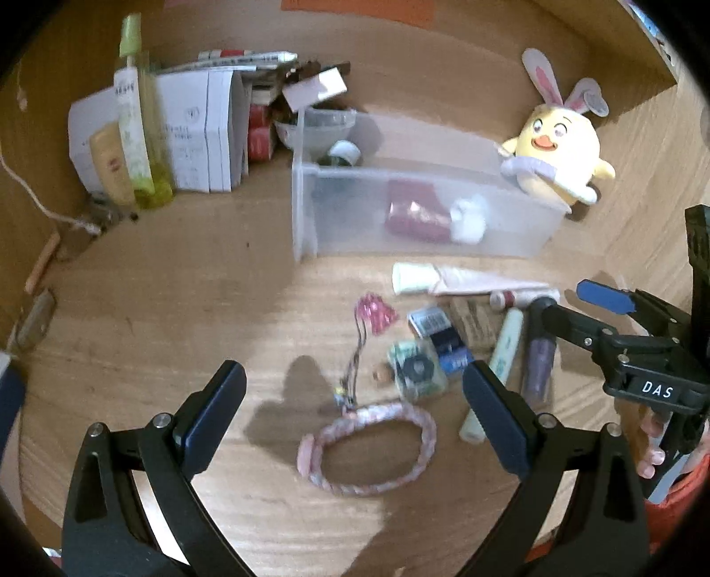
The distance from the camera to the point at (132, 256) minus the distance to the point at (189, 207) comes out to -2 in.
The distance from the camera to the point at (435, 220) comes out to 8 in.
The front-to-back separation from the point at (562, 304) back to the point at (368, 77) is 4 in.
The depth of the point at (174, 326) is 6 in.
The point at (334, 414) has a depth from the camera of 5 in.
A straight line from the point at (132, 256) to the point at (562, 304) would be 16 in long.
